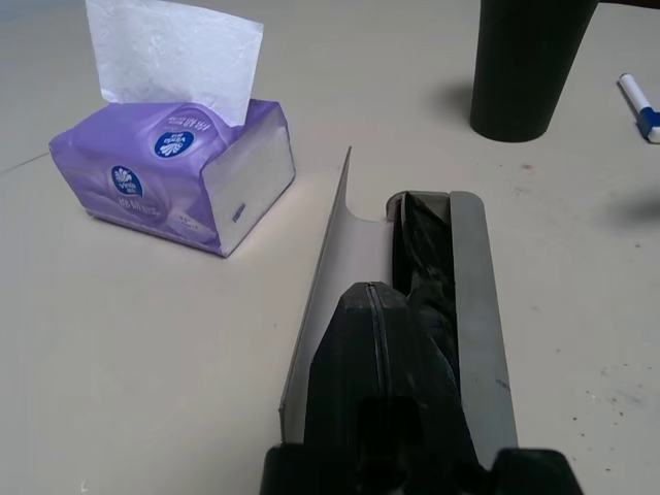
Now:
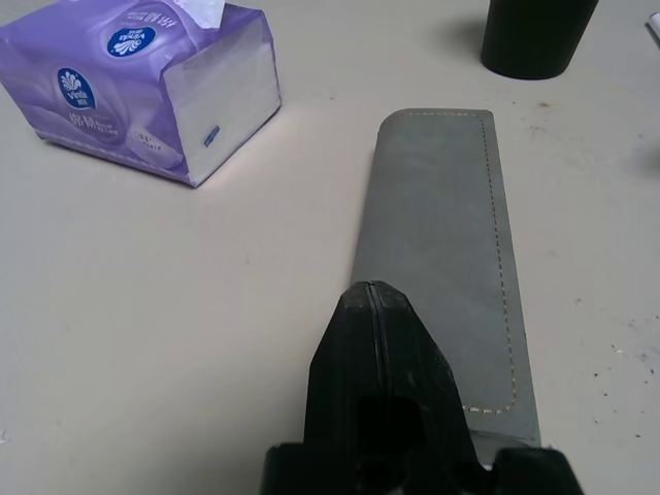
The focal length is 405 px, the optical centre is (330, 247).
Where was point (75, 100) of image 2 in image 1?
[125, 189]
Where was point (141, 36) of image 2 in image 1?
[182, 139]
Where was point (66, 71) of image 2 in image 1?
[119, 168]
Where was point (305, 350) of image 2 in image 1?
hidden
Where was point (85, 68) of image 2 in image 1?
[136, 166]
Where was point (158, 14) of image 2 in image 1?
[195, 120]
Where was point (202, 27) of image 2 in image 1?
[230, 125]
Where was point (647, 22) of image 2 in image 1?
[617, 81]
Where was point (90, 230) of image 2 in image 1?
[139, 300]
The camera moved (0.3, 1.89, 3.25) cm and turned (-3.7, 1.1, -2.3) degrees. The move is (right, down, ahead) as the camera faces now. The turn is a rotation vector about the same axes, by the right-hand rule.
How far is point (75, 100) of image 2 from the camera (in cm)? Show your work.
In image 1: (125, 189)
Lens distortion: small
Without the rotation = (125, 189) rotated by (3.7, -1.1, 2.3) degrees = (116, 153)
Parallax in y = 153 - 100 = 53 px
Pixels from centre = 153 - 247 = -94 px
Depth = (focal length · move down - pixels from centre · move ahead) / parallax = (405 · 1.89 - (-94) · 3.25) / 53 = (765.45 - (-305.5)) / 53 = 1070.95 / 53 = 20.2 cm
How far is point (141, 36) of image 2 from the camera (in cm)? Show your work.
In image 1: (182, 139)
Lens distortion: small
Without the rotation = (182, 139) rotated by (3.7, -1.1, 2.3) degrees = (175, 103)
Parallax in y = 103 - 36 = 67 px
Pixels from centre = 103 - 247 = -144 px
Depth = (focal length · move down - pixels from centre · move ahead) / parallax = (405 · 1.89 - (-144) · 3.25) / 67 = (765.45 - (-468)) / 67 = 1233.45 / 67 = 18.4 cm
